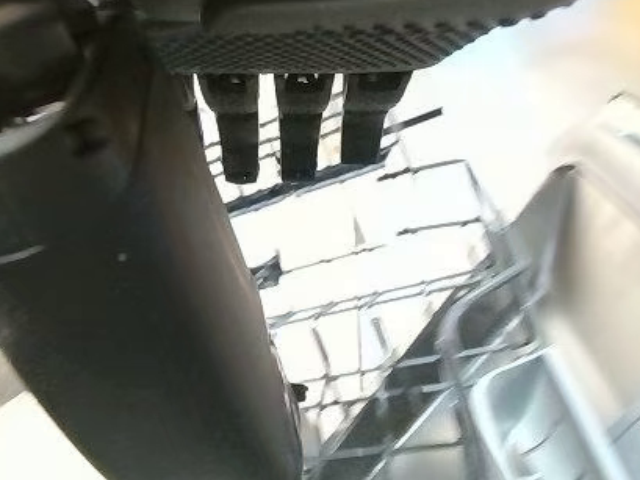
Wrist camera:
the spot at pixel (118, 419) distance from lens = 6.7 centimeters
distance from the spot at pixel (27, 371) to the spot at pixel (133, 396) = 1.5 centimeters
the spot at pixel (27, 371) observed depth = 5.9 centimeters
distance from camera to the spot at pixel (238, 308) = 7.3 centimeters
